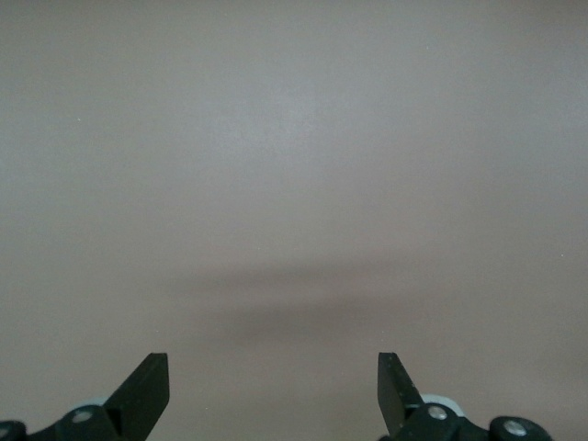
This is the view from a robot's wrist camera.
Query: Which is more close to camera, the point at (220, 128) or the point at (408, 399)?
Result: point at (408, 399)
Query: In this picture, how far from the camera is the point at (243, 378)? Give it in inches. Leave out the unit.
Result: 24.6
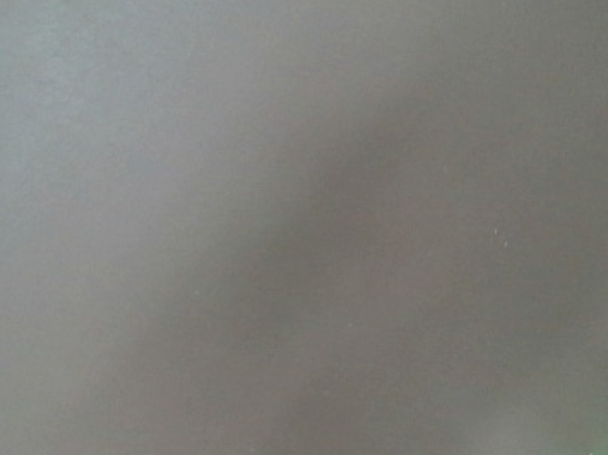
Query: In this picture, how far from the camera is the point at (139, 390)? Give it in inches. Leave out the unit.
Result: 21.8
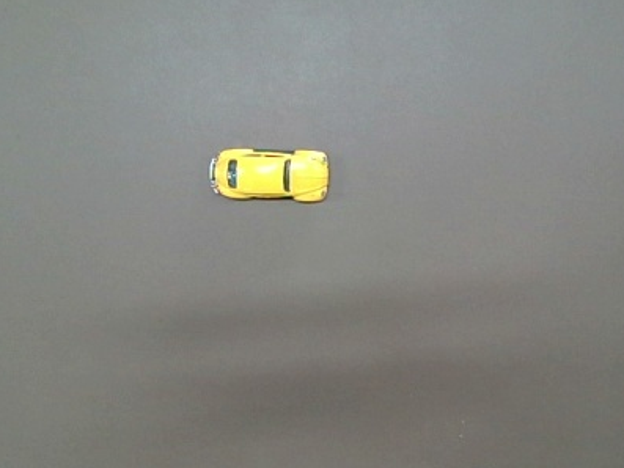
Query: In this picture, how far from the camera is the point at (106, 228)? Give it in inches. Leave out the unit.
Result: 23.3
